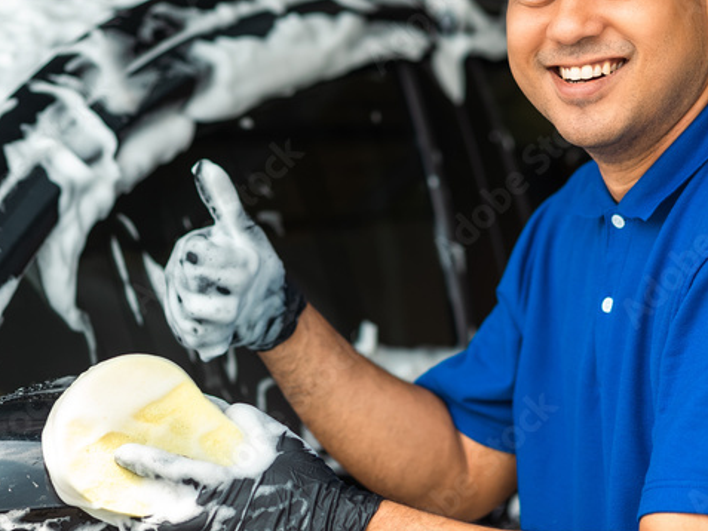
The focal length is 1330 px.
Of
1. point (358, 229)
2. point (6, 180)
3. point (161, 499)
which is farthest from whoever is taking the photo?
point (358, 229)

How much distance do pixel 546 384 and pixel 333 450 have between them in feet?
0.82

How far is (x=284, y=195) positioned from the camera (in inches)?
64.2

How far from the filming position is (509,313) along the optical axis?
153 cm

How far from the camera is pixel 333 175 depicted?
170 centimetres

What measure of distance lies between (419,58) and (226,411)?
2.65 ft

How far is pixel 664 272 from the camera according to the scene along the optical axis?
49.6 inches

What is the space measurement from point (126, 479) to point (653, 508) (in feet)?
1.44

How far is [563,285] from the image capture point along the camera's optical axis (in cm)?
146

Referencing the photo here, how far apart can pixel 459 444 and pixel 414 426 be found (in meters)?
0.08

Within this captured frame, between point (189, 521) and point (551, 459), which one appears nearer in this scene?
point (189, 521)

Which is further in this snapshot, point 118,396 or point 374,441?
point 374,441

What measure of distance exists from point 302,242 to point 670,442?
626mm

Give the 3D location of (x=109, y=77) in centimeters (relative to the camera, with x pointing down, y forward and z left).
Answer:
(-20, 142, 26)

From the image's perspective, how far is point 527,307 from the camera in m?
1.50

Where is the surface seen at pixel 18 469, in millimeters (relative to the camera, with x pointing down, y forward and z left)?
(169, 1112, 278)

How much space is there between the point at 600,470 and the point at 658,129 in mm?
353

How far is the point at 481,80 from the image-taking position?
194 centimetres

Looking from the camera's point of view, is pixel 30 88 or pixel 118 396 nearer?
pixel 118 396

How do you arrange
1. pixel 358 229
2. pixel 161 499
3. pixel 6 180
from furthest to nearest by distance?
pixel 358 229
pixel 6 180
pixel 161 499

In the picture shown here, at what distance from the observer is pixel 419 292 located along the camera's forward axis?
1764mm

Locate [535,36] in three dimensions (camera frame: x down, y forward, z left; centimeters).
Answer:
(-23, 135, -18)

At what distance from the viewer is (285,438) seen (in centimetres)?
118
